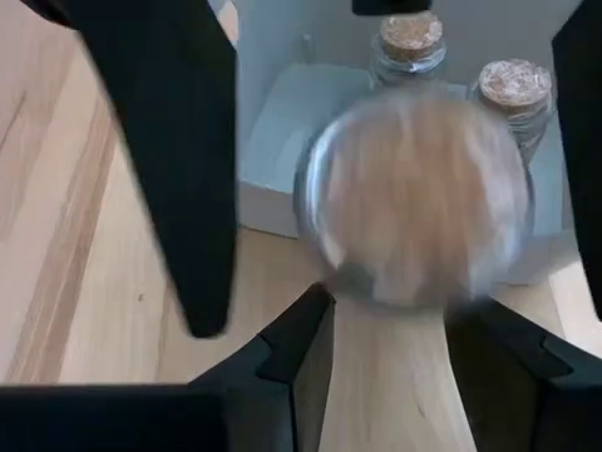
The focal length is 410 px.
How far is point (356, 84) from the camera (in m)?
0.261
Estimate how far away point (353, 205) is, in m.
0.071
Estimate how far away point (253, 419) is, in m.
0.046
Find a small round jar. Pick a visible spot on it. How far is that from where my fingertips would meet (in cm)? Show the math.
Where the fingertips would meet: pixel (390, 296), depth ≈ 10.9 cm
Small round jar: pixel (406, 43), depth ≈ 19.0 cm
Ahead = object depth - fingertip depth = 19.0 - 10.9 = 8.1 cm
Right of the fingertips ≈ 1.6 cm
Down from the fingertips ≈ -10.5 cm
Distance = √(ahead² + right² + down²) = √(8.1² + 1.6² + (-10.5)²) = 13.4 cm
